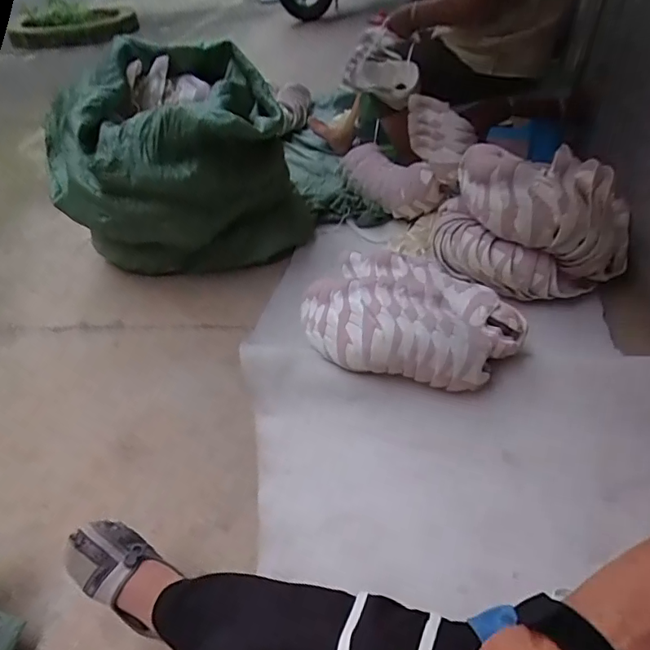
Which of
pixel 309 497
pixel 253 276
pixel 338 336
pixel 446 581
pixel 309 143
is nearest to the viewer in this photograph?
pixel 446 581

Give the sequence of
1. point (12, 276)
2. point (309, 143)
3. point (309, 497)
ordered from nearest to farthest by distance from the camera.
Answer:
point (309, 497)
point (12, 276)
point (309, 143)

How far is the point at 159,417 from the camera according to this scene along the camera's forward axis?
0.962 m

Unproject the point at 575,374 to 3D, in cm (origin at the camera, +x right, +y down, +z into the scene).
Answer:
(49.4, 9.8, 96.2)

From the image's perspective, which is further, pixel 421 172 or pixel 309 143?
pixel 309 143

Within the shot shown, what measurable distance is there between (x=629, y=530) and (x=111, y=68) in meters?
1.476

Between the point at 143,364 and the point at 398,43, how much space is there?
4.305ft

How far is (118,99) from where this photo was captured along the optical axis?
1278mm

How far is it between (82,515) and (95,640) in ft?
0.653

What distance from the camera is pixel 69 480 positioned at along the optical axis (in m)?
0.851

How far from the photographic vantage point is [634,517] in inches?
29.05

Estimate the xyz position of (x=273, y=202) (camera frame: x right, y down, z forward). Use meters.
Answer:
(-0.146, -0.348, 1.383)

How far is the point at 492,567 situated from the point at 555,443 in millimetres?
257

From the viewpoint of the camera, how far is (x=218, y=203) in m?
1.237

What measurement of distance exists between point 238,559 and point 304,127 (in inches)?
78.61

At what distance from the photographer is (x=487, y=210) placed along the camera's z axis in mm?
1167

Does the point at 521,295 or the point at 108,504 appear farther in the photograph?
the point at 521,295

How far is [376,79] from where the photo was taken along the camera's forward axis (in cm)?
148.7

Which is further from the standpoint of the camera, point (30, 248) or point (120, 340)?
point (30, 248)

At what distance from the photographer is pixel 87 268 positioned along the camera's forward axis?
5.007 ft

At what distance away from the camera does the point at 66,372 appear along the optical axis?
3.654 feet

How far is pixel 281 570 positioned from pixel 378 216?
107.7 cm

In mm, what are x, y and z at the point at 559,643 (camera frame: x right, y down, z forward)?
(119, 162, 248)
